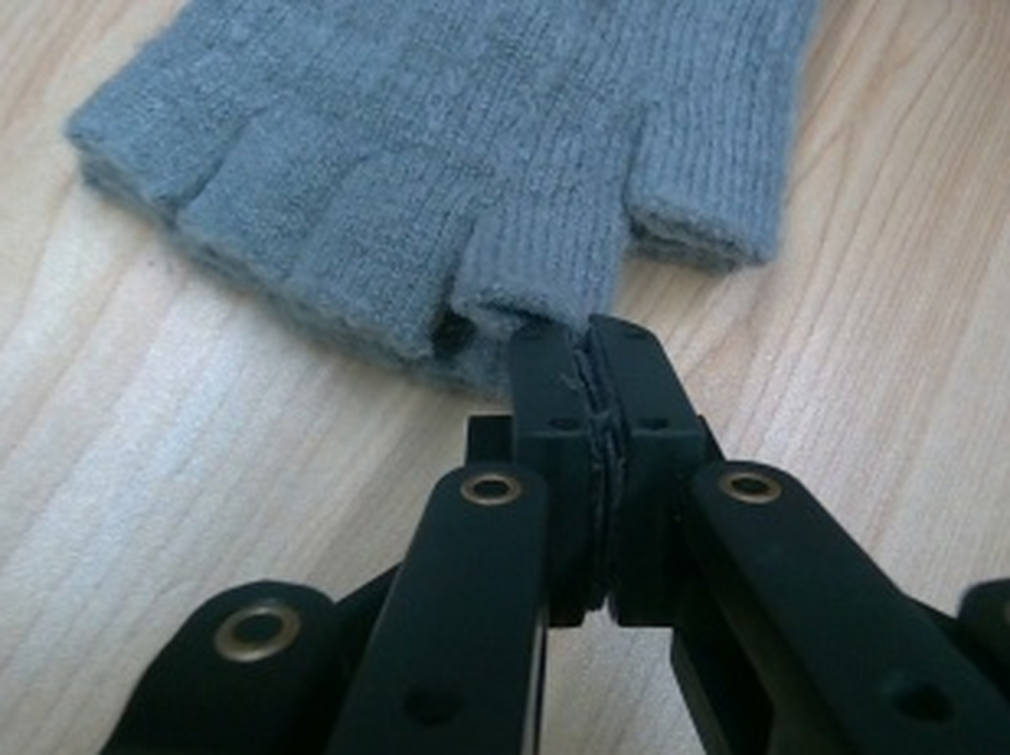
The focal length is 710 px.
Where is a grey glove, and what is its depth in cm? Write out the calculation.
Pixel: (410, 158)
Edge pixels: (109, 192), (782, 192)
Apparent size = 782 - 109 = 673 px
Physical size ≈ 11.9 cm
Depth = focal length · physical size / apparent size = 710 · 11.9 / 673 = 12.6 cm
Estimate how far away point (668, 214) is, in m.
0.119
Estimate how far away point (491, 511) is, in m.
0.071
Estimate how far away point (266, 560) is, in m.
0.112
